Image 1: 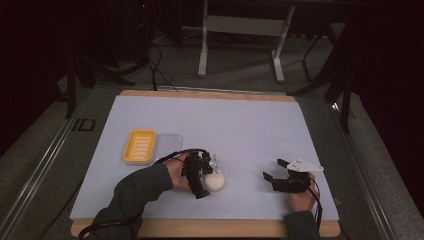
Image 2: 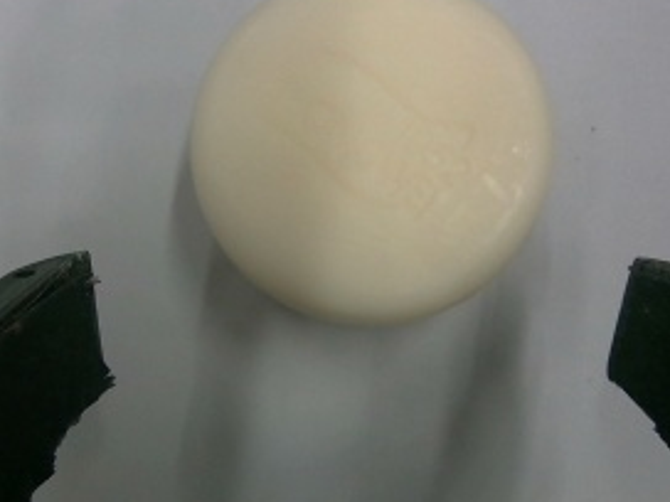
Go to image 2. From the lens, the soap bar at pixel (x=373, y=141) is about 92 mm away.
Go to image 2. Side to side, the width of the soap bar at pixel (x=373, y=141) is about 63 mm.
